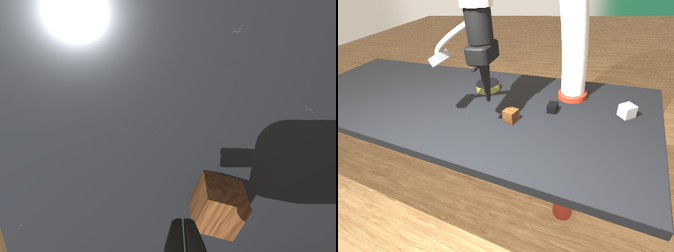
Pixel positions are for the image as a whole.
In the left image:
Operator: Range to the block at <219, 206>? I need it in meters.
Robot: 0.195 meters
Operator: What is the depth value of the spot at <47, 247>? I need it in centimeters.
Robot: 27.6 centimeters
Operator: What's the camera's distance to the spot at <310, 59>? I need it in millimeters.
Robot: 178 millimeters
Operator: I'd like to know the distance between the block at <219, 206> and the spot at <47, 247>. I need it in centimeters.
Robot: 19.7 centimeters
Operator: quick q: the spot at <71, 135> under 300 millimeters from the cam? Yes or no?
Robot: yes
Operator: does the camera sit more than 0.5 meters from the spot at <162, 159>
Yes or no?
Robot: no
